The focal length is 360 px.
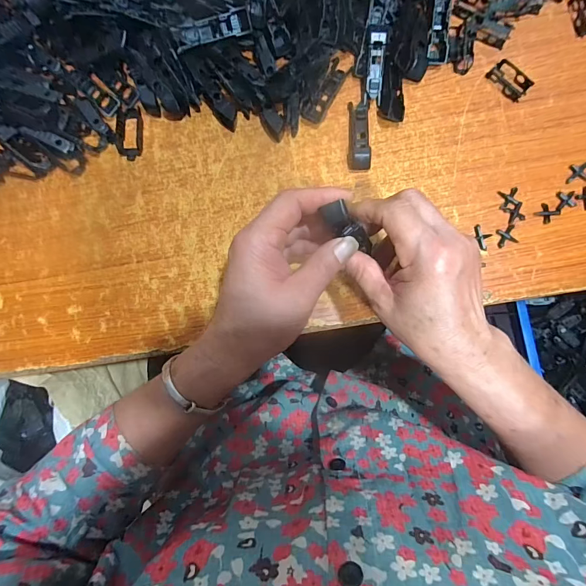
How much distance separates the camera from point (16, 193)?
0.357 m

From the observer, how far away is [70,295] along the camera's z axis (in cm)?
34.5

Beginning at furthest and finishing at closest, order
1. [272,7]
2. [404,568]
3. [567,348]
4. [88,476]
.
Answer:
[567,348]
[272,7]
[88,476]
[404,568]

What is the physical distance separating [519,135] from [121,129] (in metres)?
0.387

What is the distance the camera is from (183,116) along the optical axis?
35.9 centimetres

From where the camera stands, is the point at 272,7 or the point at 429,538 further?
the point at 272,7

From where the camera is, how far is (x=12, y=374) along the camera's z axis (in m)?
0.341

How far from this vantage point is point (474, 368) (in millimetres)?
238

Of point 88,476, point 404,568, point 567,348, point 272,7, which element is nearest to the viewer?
point 404,568

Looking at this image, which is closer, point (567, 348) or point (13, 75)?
point (13, 75)

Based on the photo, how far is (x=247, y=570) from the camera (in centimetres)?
19.1

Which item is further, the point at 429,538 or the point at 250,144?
the point at 250,144

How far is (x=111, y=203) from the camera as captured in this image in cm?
35.2

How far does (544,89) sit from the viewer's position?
0.347 m

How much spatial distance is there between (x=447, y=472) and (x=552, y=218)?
0.247m

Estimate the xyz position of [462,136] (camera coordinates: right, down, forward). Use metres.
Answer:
(0.162, -0.151, 0.347)

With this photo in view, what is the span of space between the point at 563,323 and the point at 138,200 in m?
0.787

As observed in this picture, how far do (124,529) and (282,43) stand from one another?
16.82 inches

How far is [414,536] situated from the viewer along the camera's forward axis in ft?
0.652

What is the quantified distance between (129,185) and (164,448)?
24.9 cm

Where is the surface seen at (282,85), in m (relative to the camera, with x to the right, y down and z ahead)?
(-0.010, -0.191, 0.333)

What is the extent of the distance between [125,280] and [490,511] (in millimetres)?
338

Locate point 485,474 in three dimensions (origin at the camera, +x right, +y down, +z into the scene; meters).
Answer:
(0.129, 0.122, 0.242)
